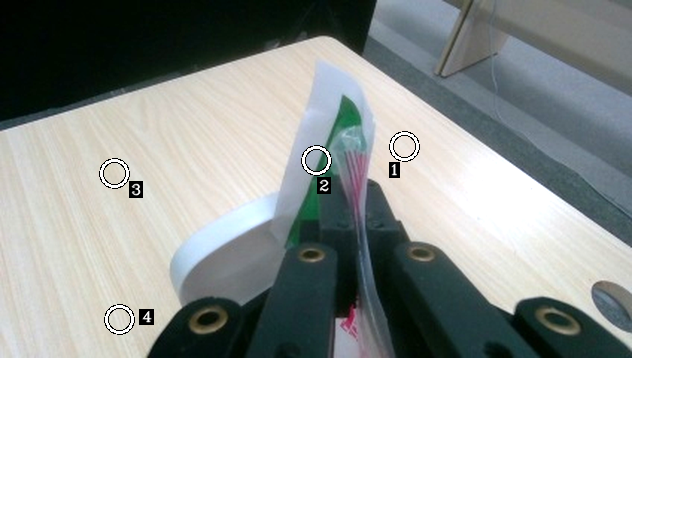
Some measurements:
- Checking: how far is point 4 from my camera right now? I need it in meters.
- about 0.261 m
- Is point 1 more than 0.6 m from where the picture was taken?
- nope
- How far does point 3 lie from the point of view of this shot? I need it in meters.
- about 0.351 m
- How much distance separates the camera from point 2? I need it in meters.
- about 0.112 m
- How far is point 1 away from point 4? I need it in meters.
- about 0.357 m
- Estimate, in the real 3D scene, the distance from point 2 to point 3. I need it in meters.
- about 0.324 m
